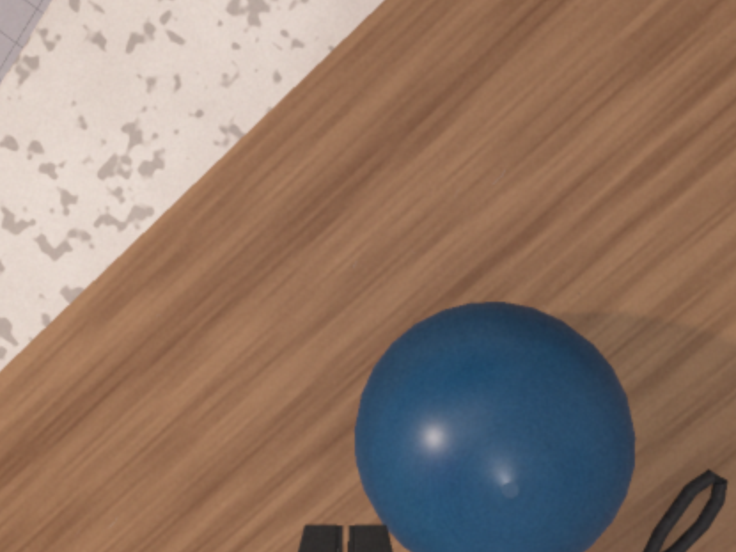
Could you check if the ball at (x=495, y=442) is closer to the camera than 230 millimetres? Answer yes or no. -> Yes
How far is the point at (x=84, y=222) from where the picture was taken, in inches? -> 9.6 inches
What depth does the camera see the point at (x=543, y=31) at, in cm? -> 23.2 centimetres
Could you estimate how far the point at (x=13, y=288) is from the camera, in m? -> 0.248 metres
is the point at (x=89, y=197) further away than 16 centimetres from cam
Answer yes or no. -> Yes
